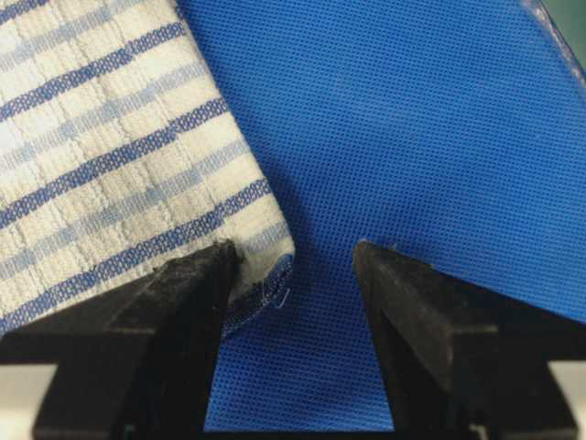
In the real scene, the spot at <406, 183> and the spot at <581, 180> are separated by 2.1 inches, point to point.
In the real scene, the spot at <524, 365> and the spot at <109, 111> are separated by 5.0 inches, point to point.
In the real scene, the spot at <303, 103> and the spot at <114, 263> are separated by 2.8 inches, point to point.
